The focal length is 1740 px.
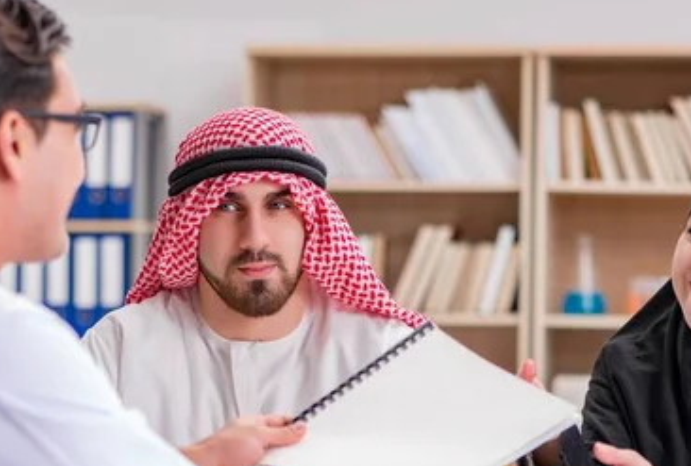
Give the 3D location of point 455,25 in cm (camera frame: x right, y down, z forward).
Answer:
(39, -74, 618)

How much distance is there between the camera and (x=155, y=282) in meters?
3.12

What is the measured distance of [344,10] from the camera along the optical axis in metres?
6.20

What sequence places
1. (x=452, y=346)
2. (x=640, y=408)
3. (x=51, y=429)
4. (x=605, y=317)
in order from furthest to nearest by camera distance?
(x=605, y=317) > (x=640, y=408) > (x=452, y=346) > (x=51, y=429)

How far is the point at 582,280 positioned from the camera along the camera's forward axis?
5933mm

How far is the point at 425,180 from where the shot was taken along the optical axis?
19.1ft

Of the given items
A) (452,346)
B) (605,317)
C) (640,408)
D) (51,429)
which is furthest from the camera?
(605,317)

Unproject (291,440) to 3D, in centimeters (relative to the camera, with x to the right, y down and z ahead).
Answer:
(-7, 27, 224)

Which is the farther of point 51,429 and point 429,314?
point 429,314

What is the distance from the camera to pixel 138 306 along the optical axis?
3.10 m

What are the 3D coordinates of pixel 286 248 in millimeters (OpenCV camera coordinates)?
(-103, 26, 3008)

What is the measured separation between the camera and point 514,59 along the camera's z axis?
5.98 metres

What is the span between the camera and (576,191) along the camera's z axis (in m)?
5.74

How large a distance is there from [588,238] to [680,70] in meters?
0.66

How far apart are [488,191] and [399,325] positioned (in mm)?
2822

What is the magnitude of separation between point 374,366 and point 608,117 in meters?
3.66

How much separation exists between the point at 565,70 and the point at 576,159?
402mm

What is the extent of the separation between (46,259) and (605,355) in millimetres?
1235

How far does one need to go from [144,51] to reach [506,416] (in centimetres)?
429

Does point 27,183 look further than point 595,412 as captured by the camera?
No

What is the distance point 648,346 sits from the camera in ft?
9.34

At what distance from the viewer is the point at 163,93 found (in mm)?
6276

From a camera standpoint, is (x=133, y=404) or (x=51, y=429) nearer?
(x=51, y=429)
